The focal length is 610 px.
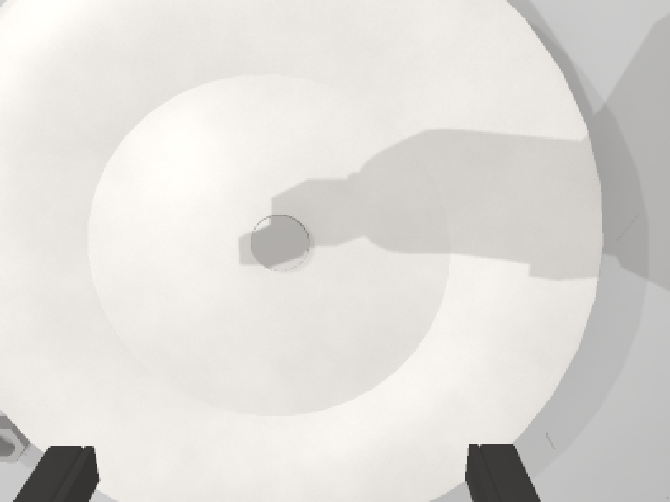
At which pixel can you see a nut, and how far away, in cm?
(0,446), 28.9 cm

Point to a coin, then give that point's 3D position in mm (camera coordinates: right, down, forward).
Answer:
[279,241], at (-23, -4, 255)

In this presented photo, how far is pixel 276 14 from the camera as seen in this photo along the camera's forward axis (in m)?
0.22

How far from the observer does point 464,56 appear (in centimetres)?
22.3

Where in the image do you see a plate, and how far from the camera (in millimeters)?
(230, 126), 241 millimeters

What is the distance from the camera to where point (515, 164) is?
0.24 meters

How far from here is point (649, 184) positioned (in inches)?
10.05

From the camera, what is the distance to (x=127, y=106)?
9.28 inches

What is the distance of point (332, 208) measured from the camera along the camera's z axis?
25.3cm

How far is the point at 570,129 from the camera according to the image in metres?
0.23

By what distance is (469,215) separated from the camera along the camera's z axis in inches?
9.90
